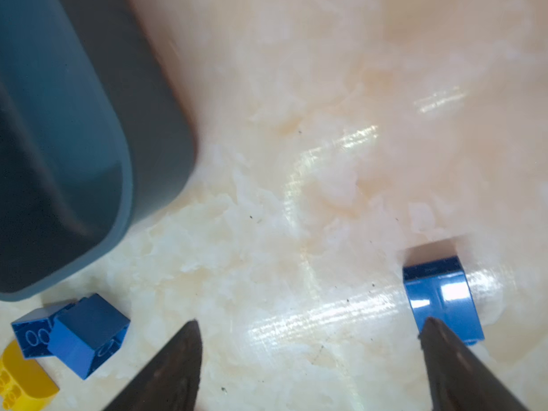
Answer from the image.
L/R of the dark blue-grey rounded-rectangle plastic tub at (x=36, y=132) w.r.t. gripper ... left
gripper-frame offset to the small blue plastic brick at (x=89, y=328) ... 165 millimetres to the left / 116 millimetres down / 89 millimetres forward
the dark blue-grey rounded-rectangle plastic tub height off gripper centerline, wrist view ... 8 millimetres up
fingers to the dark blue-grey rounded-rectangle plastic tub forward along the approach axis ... 152 millimetres
